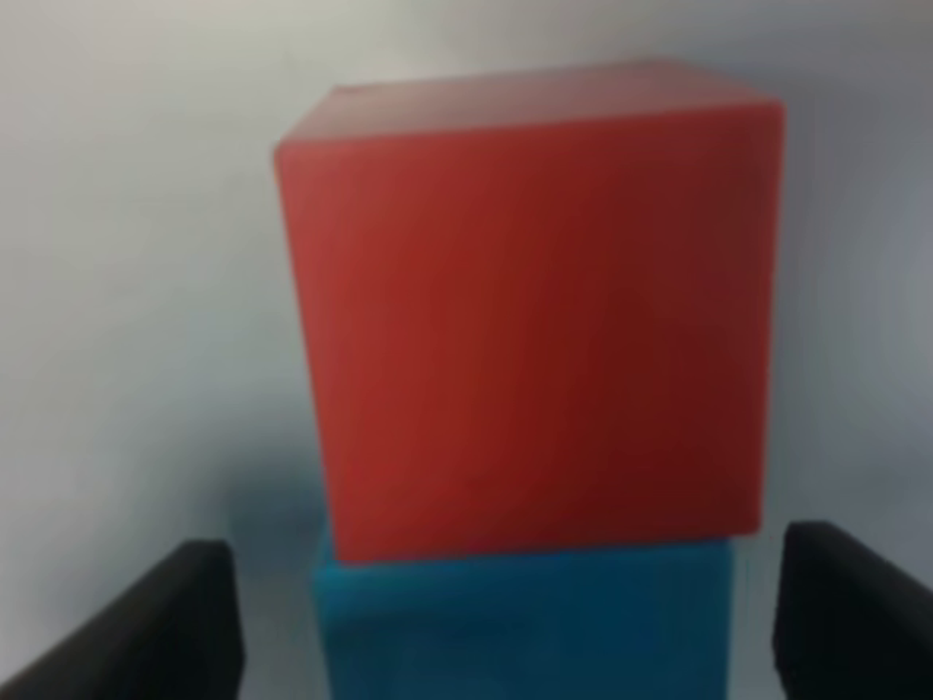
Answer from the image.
The loose cyan-blue cube lies roughly 3 cm from the fingertips.
